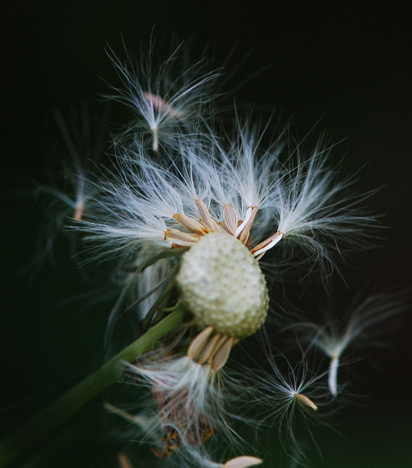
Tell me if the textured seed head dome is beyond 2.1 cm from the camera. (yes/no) yes
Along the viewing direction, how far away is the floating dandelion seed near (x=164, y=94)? approx. 6.4 cm
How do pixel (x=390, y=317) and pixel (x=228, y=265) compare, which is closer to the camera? pixel (x=228, y=265)
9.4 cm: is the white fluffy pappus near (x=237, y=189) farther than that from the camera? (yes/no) no
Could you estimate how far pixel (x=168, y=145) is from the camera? approx. 6.2 cm
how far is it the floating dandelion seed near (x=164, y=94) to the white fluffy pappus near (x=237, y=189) approx. 1.2 cm
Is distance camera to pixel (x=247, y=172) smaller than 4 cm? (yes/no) no
